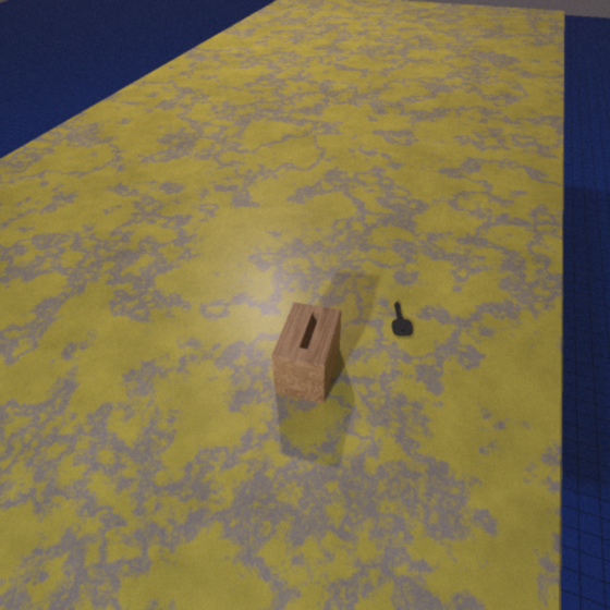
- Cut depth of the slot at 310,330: 1.2 cm
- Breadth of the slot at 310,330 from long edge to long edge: 0.8 cm
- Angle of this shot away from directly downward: 46°
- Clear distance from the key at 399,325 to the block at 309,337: 6.0 cm
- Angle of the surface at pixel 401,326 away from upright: 89°
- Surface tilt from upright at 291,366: 0°
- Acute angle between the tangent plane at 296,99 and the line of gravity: 90°
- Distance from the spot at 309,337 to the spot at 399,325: 11.2 cm
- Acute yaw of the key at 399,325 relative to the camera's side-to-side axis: 89°
